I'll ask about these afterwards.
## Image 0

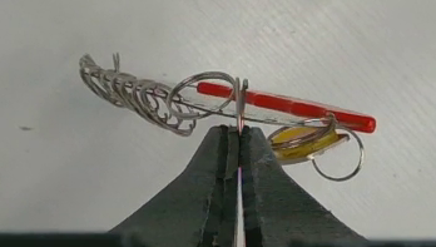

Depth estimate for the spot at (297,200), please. 9.4 centimetres
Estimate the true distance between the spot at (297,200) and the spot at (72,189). 27.0 centimetres
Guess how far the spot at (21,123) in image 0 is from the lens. 33.6 centimetres
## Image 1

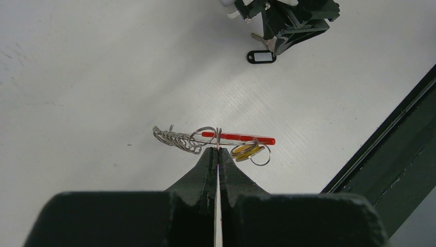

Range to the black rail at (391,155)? 39.6 centimetres
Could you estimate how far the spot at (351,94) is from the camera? 38.4 centimetres
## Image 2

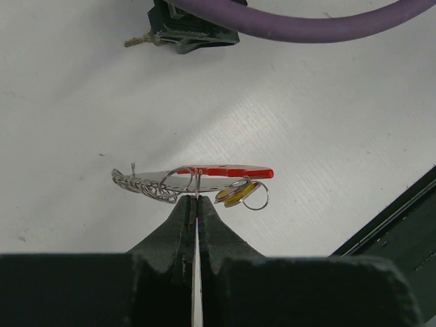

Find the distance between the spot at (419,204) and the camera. 39.5 centimetres
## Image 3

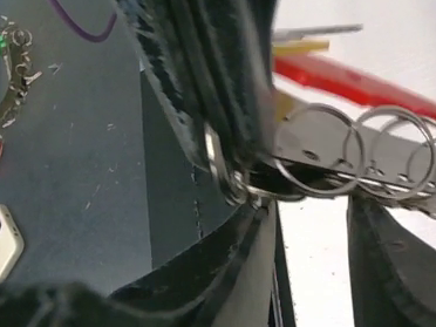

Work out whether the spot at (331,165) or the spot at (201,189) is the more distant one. the spot at (201,189)
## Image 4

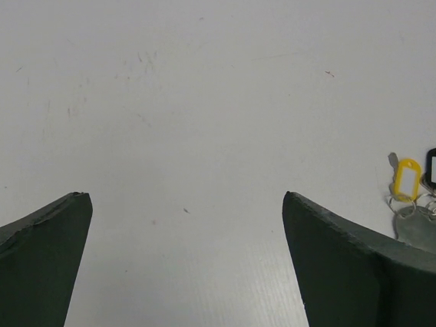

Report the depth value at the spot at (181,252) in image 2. 7.9 centimetres
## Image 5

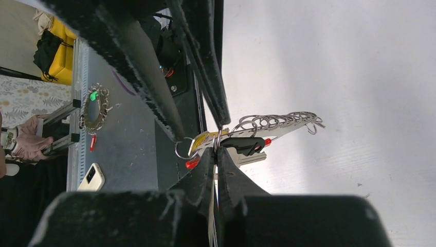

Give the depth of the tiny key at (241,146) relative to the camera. 16.7 centimetres
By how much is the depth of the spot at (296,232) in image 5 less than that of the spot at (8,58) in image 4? 39.8 centimetres
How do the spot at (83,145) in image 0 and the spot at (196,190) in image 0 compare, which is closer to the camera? the spot at (196,190) in image 0
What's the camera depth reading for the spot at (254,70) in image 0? 34.9 centimetres
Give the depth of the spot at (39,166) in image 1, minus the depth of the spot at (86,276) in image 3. -27.7 centimetres
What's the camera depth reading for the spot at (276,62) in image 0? 35.0 centimetres
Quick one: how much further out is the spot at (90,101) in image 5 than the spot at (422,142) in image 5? 48.0 centimetres
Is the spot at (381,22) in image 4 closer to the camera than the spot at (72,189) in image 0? nope
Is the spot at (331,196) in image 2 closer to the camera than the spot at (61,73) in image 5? yep
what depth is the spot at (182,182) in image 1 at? 8.7 centimetres
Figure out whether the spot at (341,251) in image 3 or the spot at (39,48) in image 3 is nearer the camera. the spot at (341,251) in image 3
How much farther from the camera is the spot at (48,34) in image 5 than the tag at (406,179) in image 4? 185.7 centimetres
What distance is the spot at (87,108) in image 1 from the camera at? 32.1 centimetres
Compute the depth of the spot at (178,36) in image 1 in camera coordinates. 34.2 centimetres
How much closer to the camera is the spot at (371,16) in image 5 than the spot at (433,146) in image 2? 7.7 centimetres
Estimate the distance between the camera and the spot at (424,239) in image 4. 32.9 centimetres
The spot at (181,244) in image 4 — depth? 33.7 centimetres
